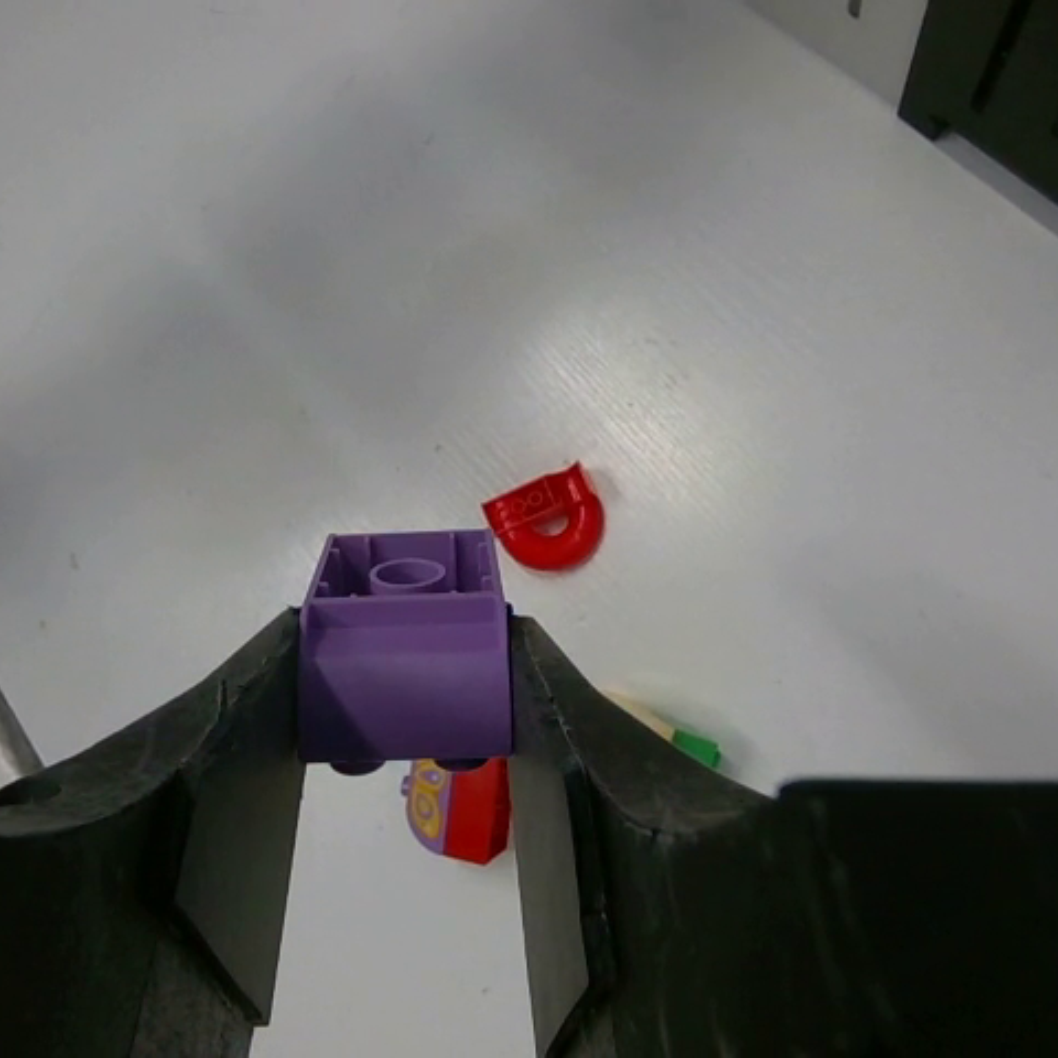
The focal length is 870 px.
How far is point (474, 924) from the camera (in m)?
0.38
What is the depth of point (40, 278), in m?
0.53
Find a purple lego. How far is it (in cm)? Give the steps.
Location: (404, 627)
Edge pixels: (301, 656), (508, 647)
Apparent size = √((508 - 301)² + (656 - 647)²) = 207 px
True size ≈ 3.1 cm
Depth = focal length · true size / apparent size = 870 · 3.1 / 207 = 13.0 cm
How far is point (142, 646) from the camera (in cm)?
46.4
